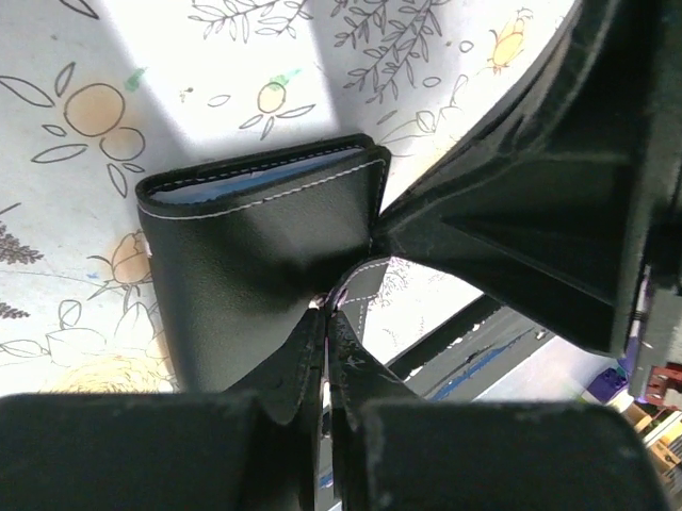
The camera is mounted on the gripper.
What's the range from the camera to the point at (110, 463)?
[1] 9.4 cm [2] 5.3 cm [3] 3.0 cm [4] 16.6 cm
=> 3
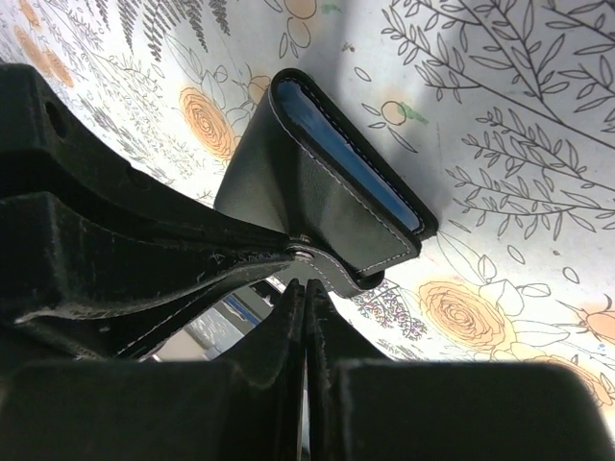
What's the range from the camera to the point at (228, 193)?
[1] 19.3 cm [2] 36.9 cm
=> 1
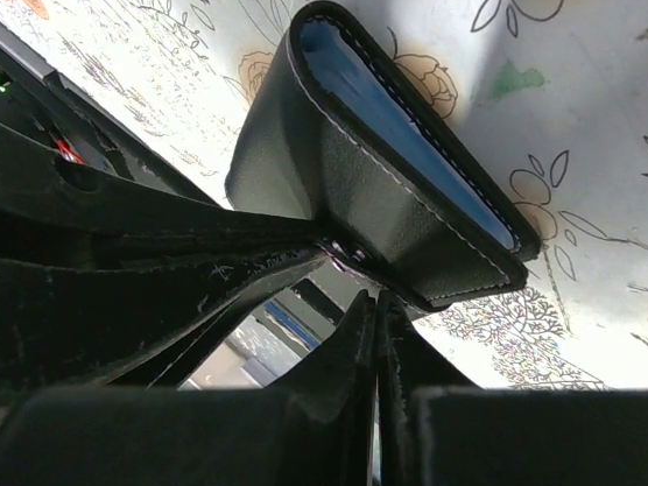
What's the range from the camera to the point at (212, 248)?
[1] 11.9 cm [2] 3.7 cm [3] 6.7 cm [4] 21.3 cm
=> 1
